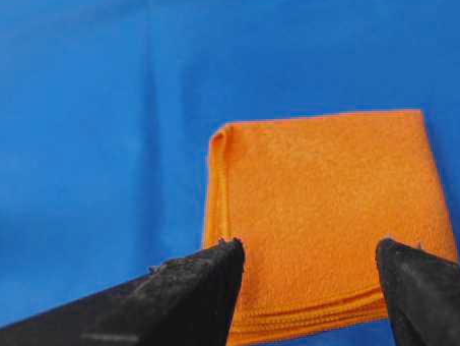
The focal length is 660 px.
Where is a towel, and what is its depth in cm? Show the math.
Pixel: (310, 191)
Endpoints: (203, 243), (442, 190)
Size in pixels = √((442 − 203)² + (243 − 190)²) = 245 px
Real size ≈ 15.0 cm
Depth = focal length × real size ÷ size in pixels = 660 × 15.0 ÷ 245 = 40.4 cm
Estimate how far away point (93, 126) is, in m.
0.477
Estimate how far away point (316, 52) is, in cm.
50.2
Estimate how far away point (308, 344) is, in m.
0.364
